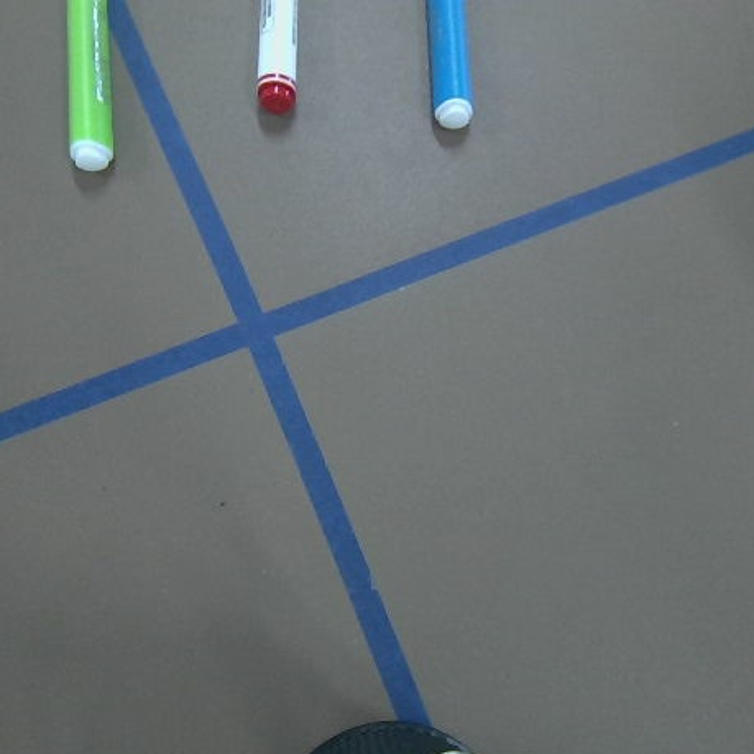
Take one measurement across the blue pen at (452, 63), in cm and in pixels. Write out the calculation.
Real size ≈ 1.6 cm
Edge pixels: (430, 65), (469, 63)
Size in the image = sqrt((469 - 430)^2 + (65 - 63)^2) = 39 px
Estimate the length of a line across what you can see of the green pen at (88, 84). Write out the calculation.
Real size ≈ 1.5 cm
Edge pixels: (70, 85), (111, 84)
Size in the image = sqrt((111 - 70)^2 + (85 - 84)^2) = 41 px
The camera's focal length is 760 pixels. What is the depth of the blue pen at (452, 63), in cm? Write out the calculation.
Distance from the camera = focal length * real size / size in the image = 760 * 1.6 / 39 = 31.2 cm
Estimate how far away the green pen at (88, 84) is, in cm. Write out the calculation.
Distance from the camera = focal length * real size / size in the image = 760 * 1.5 / 41 = 27.8 cm
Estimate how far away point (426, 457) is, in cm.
28.2
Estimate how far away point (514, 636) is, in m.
0.268
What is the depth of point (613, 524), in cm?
28.1
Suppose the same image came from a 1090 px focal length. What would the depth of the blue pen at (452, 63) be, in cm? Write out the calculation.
Distance from the camera = focal length * real size / size in the image = 1090 * 1.6 / 39 = 44.7 cm
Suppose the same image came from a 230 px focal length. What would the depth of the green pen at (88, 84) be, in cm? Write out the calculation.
Distance from the camera = focal length * real size / size in the image = 230 * 1.5 / 41 = 8.4 cm
